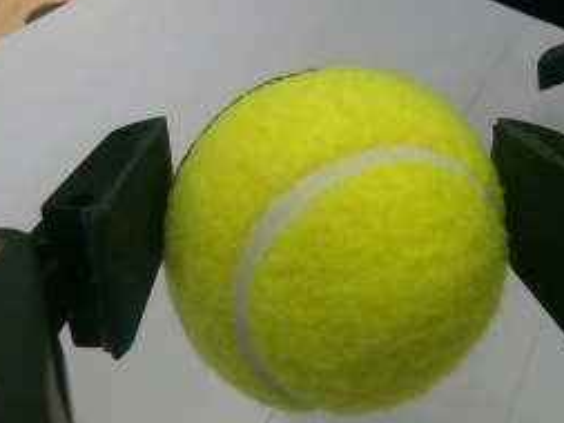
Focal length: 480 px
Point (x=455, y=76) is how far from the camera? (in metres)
From the viewpoint of this photo, point (x=455, y=76) is 0.363 m away.
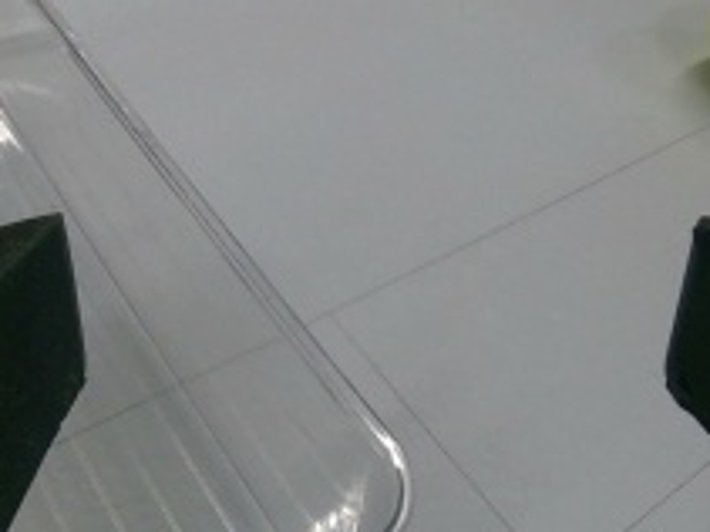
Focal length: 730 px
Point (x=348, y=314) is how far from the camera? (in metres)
From the viewpoint of this photo, point (x=348, y=314) is 0.198 m away.
